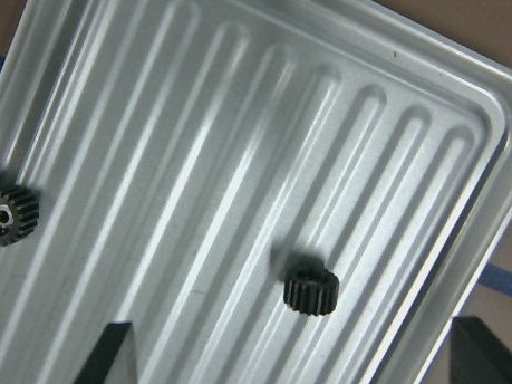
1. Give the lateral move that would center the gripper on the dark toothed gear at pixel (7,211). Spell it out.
left by one hundred five millimetres
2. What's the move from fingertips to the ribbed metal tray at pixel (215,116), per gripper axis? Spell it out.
left by twenty-six millimetres, then up by sixty-three millimetres, then forward by fifty-one millimetres
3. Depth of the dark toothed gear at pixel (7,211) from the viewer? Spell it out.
one hundred ninety-seven millimetres
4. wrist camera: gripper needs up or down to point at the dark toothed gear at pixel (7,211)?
up
